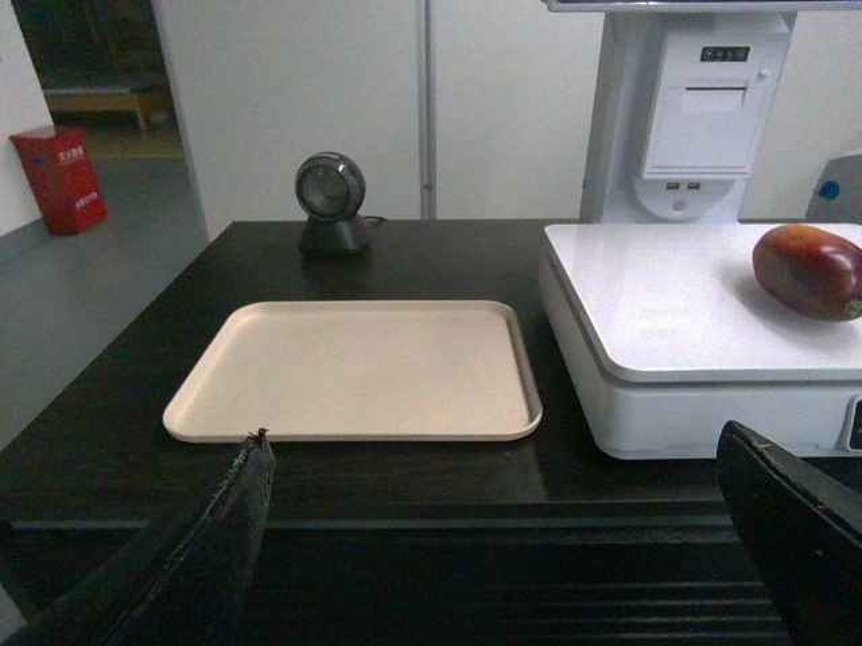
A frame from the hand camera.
the beige tray located at (333, 369) offset from gripper (L/R) = 4.3 inches left
gripper advance to level with the beige tray located at (333, 369) = 13.4 inches
